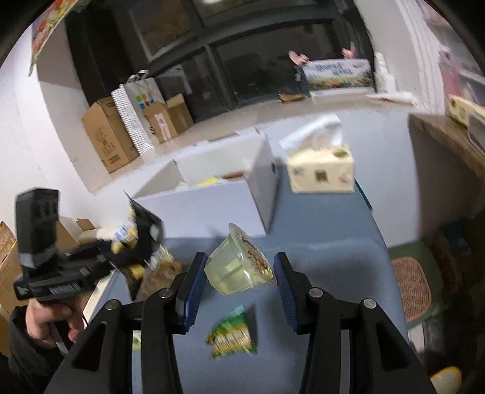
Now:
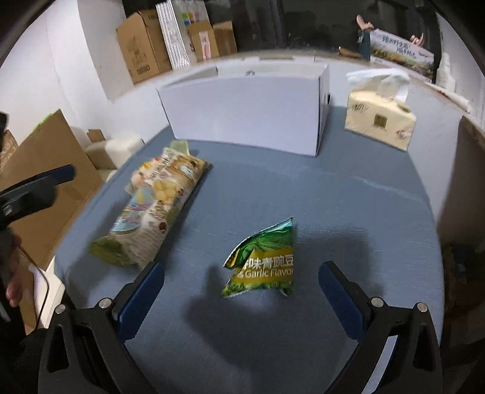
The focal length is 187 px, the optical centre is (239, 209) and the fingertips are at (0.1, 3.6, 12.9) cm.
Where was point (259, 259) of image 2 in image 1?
[223, 338]
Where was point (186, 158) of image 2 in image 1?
[167, 265]
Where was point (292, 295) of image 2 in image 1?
[256, 353]
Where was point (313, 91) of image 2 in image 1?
[245, 191]
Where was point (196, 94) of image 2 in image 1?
[160, 206]
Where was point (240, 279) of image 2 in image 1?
[217, 350]
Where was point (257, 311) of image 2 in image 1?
[235, 365]
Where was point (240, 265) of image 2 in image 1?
[215, 341]
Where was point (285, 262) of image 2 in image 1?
[242, 334]
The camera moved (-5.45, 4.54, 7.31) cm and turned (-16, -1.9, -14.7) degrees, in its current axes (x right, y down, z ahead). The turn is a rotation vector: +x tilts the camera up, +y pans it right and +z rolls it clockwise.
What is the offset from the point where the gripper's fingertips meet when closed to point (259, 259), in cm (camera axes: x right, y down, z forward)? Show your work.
In image 1: (223, 338)
Lens distortion: too large to triangulate
Depth by eye ~ 13.5 cm
Right of the camera = (x - centre x) * depth / focal length = (259 - 239) * 13.5 / 187 = 1.4 cm
Down from the camera = (y - centre y) * depth / focal length = (259 - 209) * 13.5 / 187 = 3.6 cm
From the fingertips = (right, down, depth) - fingertips = (1.4, 3.6, 13.5) - (0.1, 3.6, 12.9) = (1.3, 0.0, 0.6) cm
Is that point where the fingertips would close? maybe
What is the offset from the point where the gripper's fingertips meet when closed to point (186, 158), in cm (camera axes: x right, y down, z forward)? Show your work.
In image 1: (167, 265)
Lens distortion: too large to triangulate
Depth by eye ~ 23.4 cm
Right of the camera ~ -6.9 cm
Down from the camera ~ -6.8 cm
From the fingertips = (right, down, depth) - fingertips = (-6.9, -6.8, 23.4) - (0.1, 3.6, 12.9) = (-7.0, -10.4, 10.5) cm
Is that point where the fingertips would close? no
